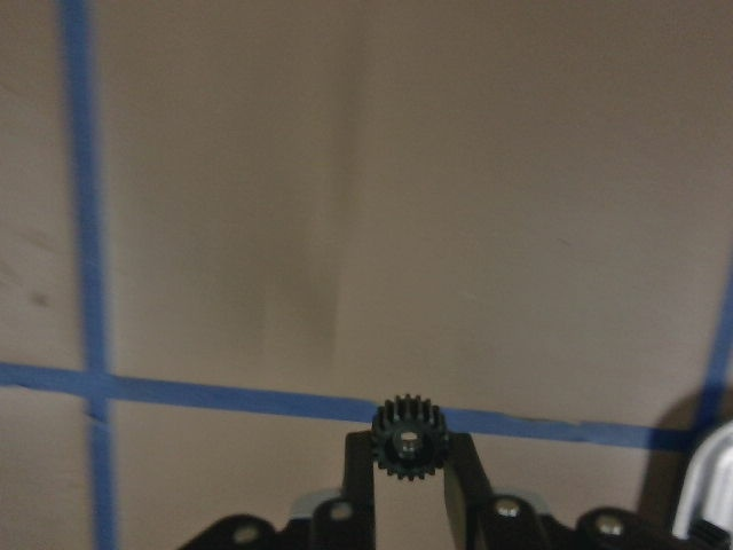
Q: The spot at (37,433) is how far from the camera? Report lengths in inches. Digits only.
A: 8.4
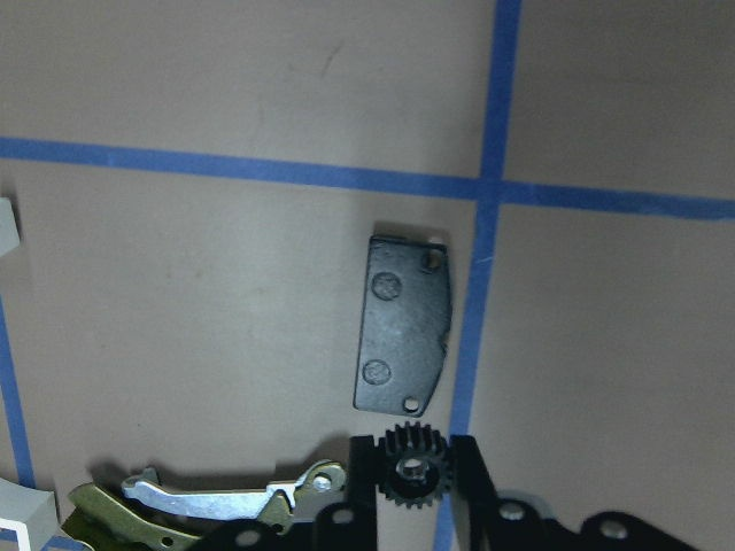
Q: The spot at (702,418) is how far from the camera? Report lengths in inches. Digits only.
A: 10.3
